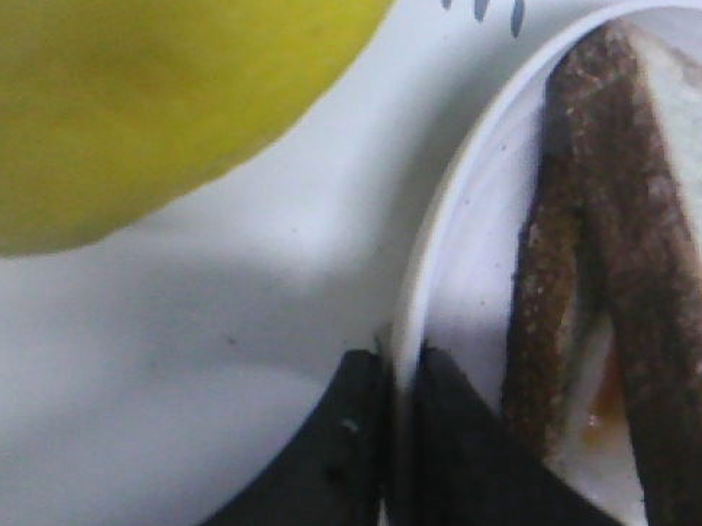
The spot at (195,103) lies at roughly 77 millimeters from the camera.
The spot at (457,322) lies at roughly 151 millimeters from the camera.
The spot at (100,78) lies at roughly 70 millimeters from the camera.
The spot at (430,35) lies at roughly 160 millimeters from the camera.
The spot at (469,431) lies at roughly 91 millimeters from the camera.
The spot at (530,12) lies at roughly 180 millimeters from the camera.
